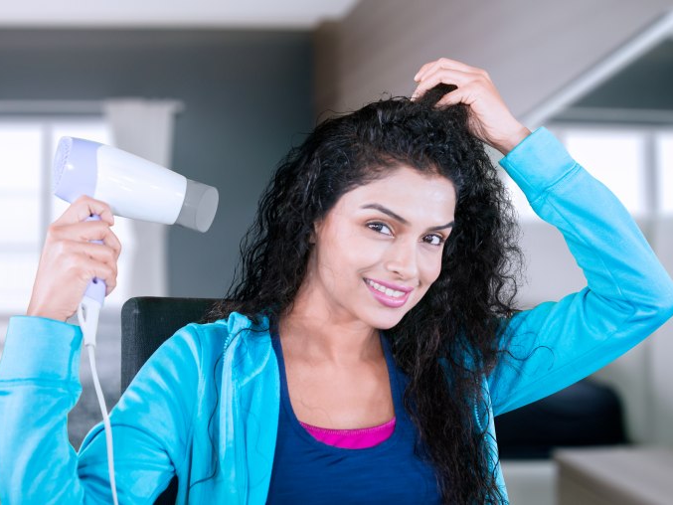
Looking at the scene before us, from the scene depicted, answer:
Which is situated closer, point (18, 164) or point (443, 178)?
point (443, 178)

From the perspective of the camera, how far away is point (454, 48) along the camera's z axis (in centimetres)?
292

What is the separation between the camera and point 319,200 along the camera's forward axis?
1.15m

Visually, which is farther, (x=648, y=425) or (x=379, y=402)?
(x=648, y=425)

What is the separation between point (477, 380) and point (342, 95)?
381 centimetres

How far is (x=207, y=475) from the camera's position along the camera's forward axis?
102 centimetres

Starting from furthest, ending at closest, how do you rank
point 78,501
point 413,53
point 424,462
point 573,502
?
point 413,53 → point 573,502 → point 424,462 → point 78,501

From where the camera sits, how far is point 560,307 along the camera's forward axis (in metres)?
1.19

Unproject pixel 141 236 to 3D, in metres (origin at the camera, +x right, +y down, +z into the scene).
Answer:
(-1.33, -0.11, 4.97)

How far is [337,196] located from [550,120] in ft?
4.06

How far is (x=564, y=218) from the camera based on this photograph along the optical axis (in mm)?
1087

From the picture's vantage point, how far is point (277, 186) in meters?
1.24

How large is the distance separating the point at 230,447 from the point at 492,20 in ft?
6.83

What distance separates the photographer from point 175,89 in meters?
5.33

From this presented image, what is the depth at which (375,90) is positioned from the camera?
13.0ft

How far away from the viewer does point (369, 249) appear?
41.9 inches

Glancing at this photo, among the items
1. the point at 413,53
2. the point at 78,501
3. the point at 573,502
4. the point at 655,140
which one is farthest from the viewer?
the point at 413,53

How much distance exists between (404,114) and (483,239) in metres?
0.29

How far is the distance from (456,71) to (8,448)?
0.81 m

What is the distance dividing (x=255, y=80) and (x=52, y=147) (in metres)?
1.56

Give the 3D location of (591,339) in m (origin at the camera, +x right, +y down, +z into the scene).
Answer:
(0.40, 0.14, 1.13)

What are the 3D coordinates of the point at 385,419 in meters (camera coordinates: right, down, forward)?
(0.08, 0.26, 1.14)

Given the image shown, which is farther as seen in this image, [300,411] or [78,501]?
[300,411]
